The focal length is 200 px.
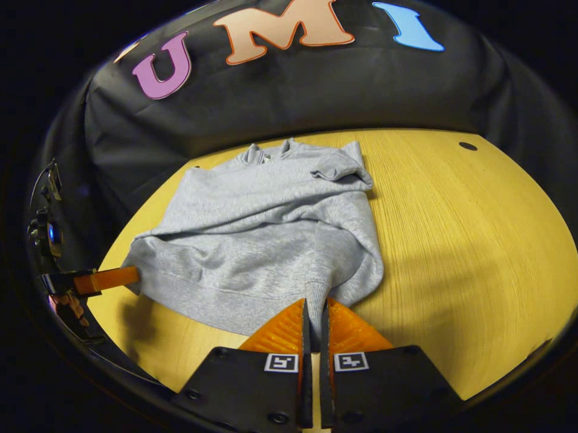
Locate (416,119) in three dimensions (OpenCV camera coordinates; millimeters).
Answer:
(363, -334, 409)

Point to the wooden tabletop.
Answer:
(472, 240)

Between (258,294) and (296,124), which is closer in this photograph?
(258,294)

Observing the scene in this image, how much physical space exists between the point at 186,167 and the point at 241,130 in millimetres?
262

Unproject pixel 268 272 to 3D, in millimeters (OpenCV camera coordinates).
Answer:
(-23, 66, 192)

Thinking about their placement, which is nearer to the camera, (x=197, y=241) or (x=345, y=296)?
(x=345, y=296)

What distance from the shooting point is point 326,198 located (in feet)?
0.80

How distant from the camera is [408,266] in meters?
0.17

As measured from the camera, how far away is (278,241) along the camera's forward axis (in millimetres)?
223

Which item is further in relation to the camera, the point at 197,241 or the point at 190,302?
the point at 197,241

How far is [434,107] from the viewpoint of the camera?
0.36m

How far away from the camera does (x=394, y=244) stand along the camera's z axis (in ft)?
0.62

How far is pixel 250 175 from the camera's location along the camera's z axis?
0.35 metres

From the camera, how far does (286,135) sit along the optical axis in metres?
0.55

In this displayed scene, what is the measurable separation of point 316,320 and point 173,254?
0.22 metres

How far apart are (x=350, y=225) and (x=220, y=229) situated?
0.17m

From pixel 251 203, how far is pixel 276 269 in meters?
0.11

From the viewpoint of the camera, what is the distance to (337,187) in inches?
9.48
